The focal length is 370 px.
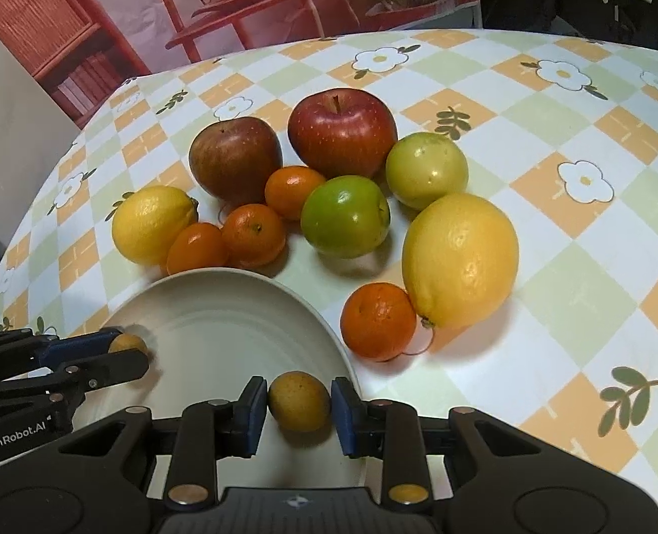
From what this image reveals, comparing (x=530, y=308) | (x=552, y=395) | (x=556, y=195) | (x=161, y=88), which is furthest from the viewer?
(x=161, y=88)

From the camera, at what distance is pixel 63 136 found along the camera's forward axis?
904mm

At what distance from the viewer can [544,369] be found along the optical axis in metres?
0.158

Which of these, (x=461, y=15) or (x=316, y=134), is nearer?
(x=316, y=134)

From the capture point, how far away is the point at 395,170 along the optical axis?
205 millimetres

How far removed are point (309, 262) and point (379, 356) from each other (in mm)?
82

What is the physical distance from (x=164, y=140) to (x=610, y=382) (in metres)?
0.433

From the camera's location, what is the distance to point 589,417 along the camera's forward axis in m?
0.138

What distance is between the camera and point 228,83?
0.391m

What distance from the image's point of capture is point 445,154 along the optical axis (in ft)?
0.630

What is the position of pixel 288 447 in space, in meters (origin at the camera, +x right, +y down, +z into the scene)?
(-0.019, 0.088, 0.168)

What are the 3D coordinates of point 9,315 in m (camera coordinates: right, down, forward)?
(-0.354, 0.047, 0.303)

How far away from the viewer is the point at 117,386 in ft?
0.680

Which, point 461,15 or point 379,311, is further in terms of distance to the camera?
point 461,15

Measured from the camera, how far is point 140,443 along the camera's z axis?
0.070 meters

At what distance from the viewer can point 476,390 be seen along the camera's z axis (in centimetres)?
16.4

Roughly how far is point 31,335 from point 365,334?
0.215 meters

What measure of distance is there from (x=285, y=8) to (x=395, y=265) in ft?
2.762

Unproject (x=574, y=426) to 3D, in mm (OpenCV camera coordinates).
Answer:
(119, 72, 139)

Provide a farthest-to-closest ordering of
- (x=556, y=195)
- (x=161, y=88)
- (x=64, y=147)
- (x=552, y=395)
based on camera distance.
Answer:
1. (x=64, y=147)
2. (x=161, y=88)
3. (x=556, y=195)
4. (x=552, y=395)

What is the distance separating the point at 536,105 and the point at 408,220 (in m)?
0.162

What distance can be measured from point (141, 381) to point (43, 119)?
1.102 meters

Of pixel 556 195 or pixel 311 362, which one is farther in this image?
pixel 556 195
